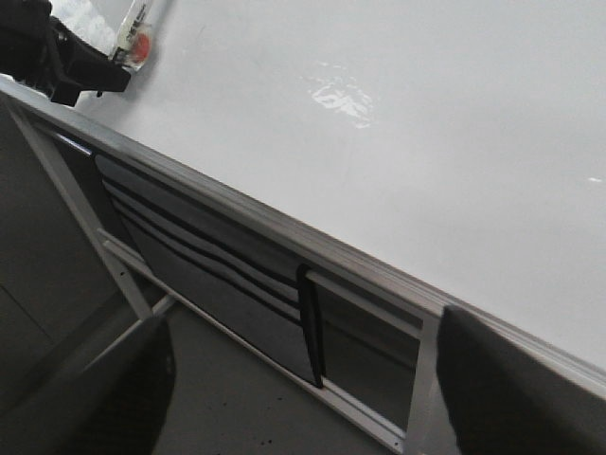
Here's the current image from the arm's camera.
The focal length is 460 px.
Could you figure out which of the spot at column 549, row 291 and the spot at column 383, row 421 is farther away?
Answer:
the spot at column 383, row 421
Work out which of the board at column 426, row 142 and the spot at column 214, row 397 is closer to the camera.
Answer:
the board at column 426, row 142
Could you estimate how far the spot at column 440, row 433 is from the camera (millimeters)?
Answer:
539 mm
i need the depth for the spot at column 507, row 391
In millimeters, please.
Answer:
81 mm
